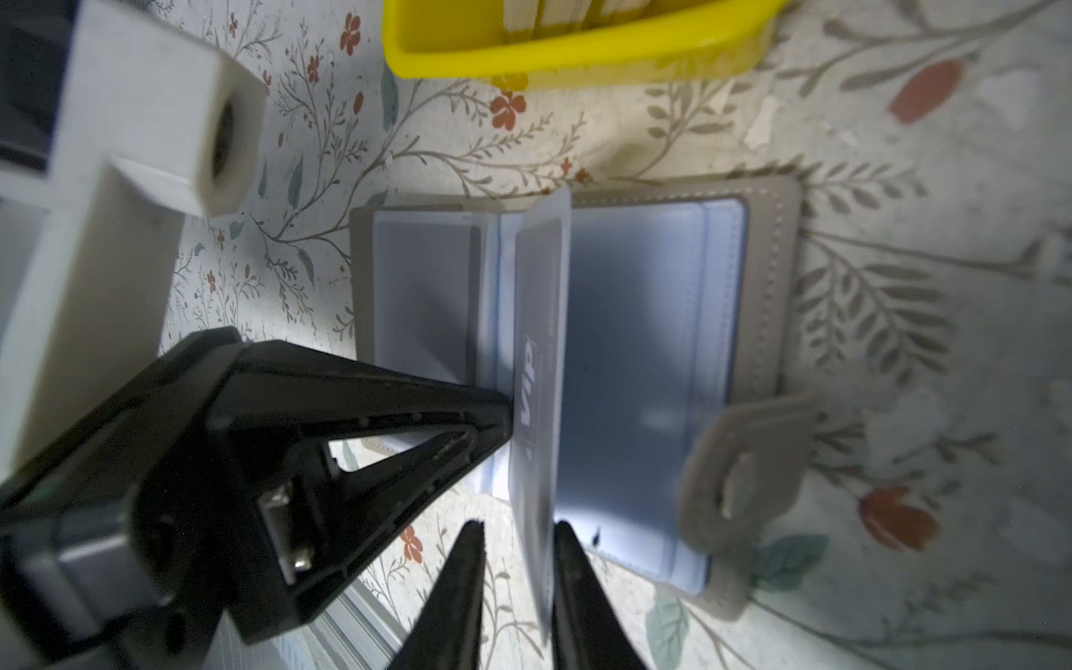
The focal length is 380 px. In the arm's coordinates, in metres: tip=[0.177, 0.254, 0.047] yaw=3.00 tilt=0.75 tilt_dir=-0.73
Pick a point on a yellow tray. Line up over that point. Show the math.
Yellow tray: pixel (444, 38)
Spot straight below the gripper: (569, 493)
Offset right in the picture ≈ -0.025 m
Offset up in the picture ≈ 0.123 m
Picture right, in the arm's axes = (cos(yaw), sin(yaw)) = (cos(3.00), sin(3.00)) = (-0.990, 0.141)
Picture up, in the arm's axes = (-sin(yaw), cos(yaw)) = (-0.141, -0.990)
Move = offset right × picture right + offset up × picture up = -0.025 × (-0.990, 0.141) + 0.123 × (-0.141, -0.990) = (0.007, -0.125) m
Target = tip + move = (0.177, 0.254) + (0.007, -0.125) = (0.184, 0.129) m
Distance to move = √(0.007² + (-0.125)²) = 0.125 m
Lined up before the move (within 0.02 m)? 0.125 ≥ 0.02, so no
